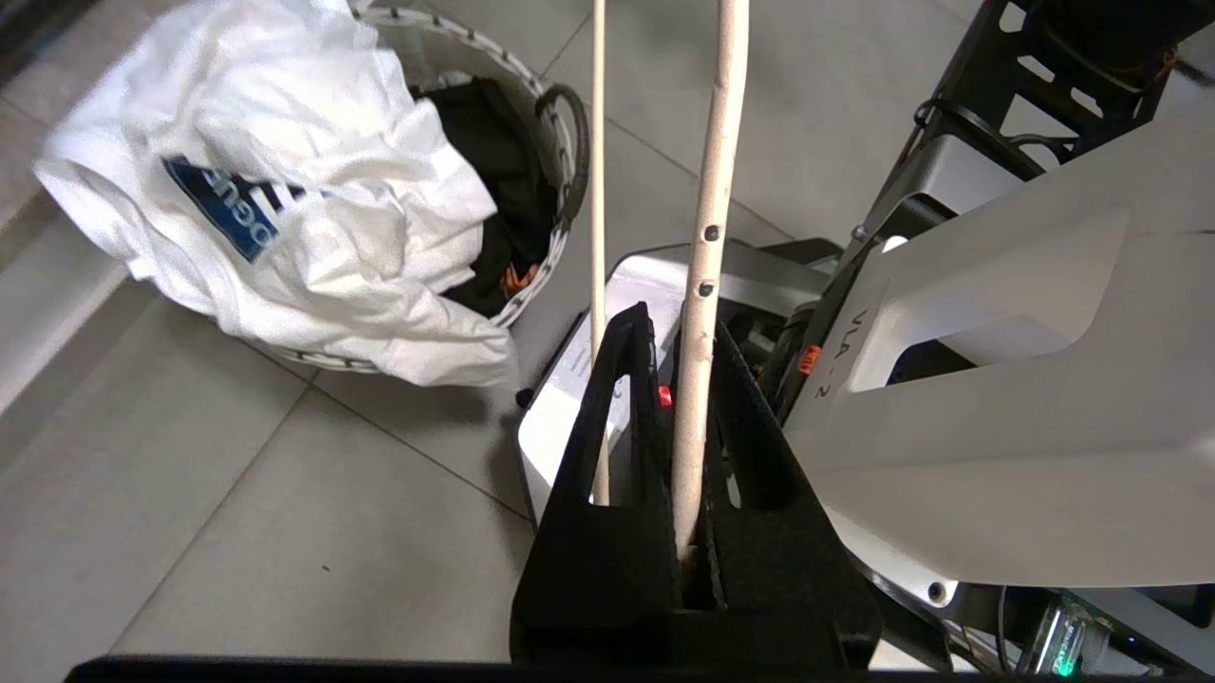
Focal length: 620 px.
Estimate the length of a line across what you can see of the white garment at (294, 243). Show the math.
Physical size ≈ 27.5 cm
Edge pixels: (218, 323), (431, 103)
Apparent size = sqrt((431 - 218)^2 + (323 - 103)^2) = 306 px
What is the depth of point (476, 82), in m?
0.661
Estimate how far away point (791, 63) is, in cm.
114.4
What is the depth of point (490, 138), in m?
0.630
